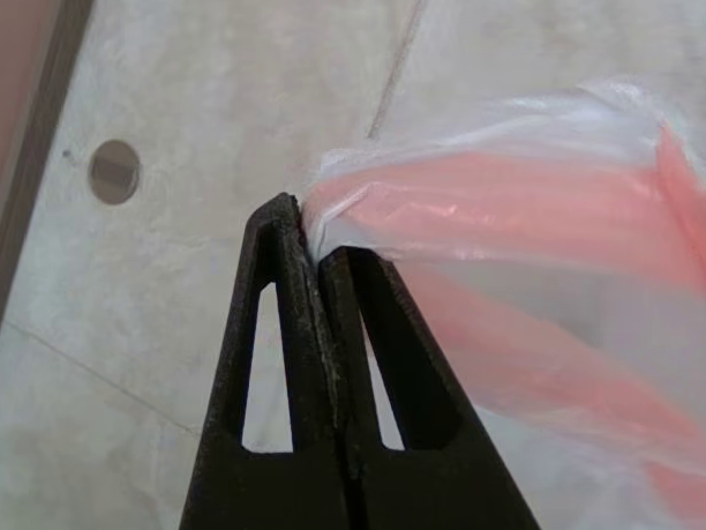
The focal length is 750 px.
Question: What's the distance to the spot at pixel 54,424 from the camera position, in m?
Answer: ~0.688 m.

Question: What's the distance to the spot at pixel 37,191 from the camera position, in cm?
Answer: ~68.8 cm.

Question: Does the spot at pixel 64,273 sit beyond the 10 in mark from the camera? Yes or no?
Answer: Yes.

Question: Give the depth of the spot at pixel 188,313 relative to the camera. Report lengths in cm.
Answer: ~63.0 cm.

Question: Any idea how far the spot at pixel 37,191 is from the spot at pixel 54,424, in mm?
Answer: ~227 mm.

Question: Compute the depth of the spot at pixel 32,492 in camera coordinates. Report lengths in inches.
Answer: ~27.6 in.

